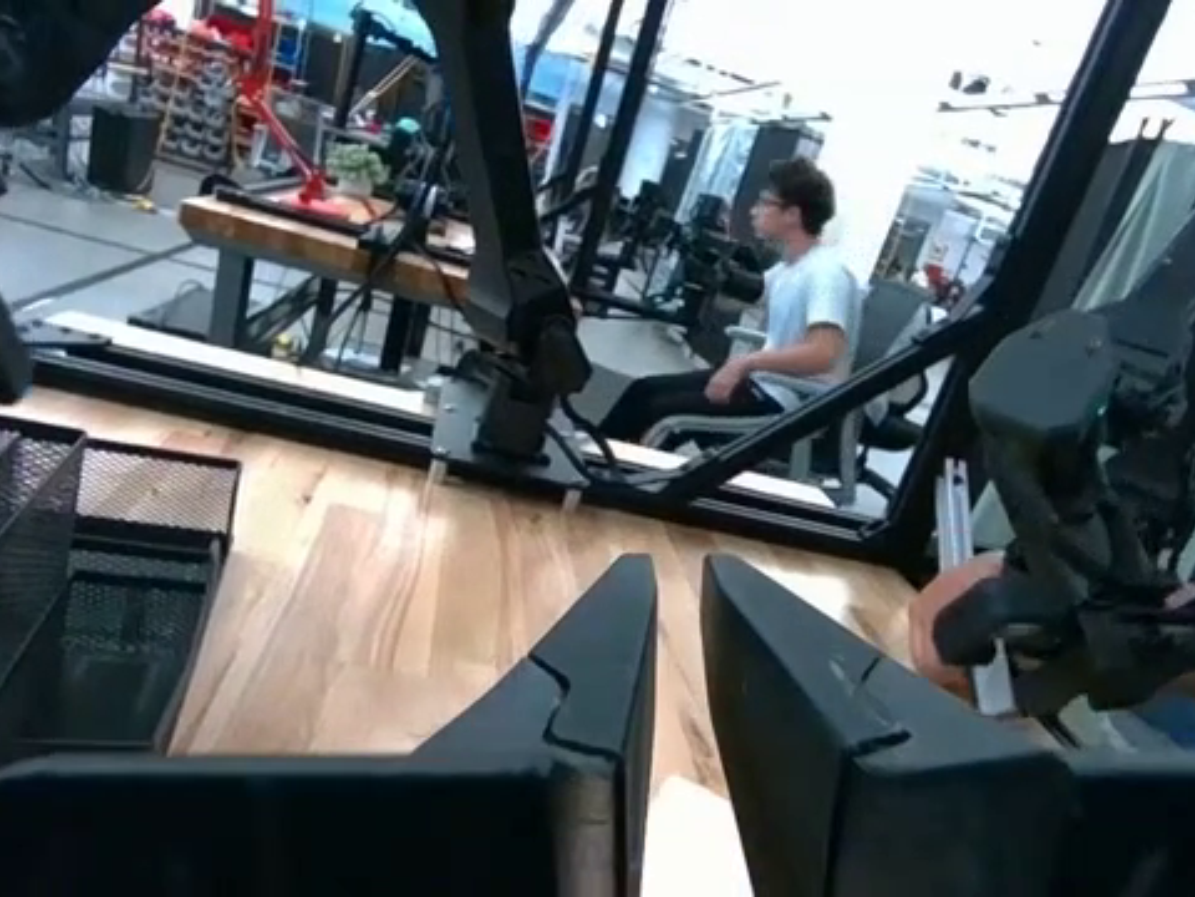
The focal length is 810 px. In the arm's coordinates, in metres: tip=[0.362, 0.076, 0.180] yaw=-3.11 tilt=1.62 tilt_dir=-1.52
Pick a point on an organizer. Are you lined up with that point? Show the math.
Organizer: pixel (103, 526)
Going straight down, the gripper lands: below the image
Offset right in the image ≈ -0.235 m
Offset up in the image ≈ 0.281 m
Image right, in the arm's axes = (cos(yaw), sin(yaw)) = (cos(-3.11), sin(-3.11)) = (-1.000, -0.032)
Image up, in the arm's axes = (-sin(yaw), cos(yaw)) = (0.032, -1.000)
Move = offset right * image right + offset up * image up = -0.235 * (-1.000, -0.032) + 0.281 * (0.032, -1.000) = (0.244, -0.273) m
Goal = tip + move = (0.362, 0.076) + (0.244, -0.273) = (0.606, -0.197) m
Distance to move = sqrt(0.244^2 + (-0.273)^2) = 0.366 m
Lined up (within 0.02 m)? 0.366 >= 0.02, so no
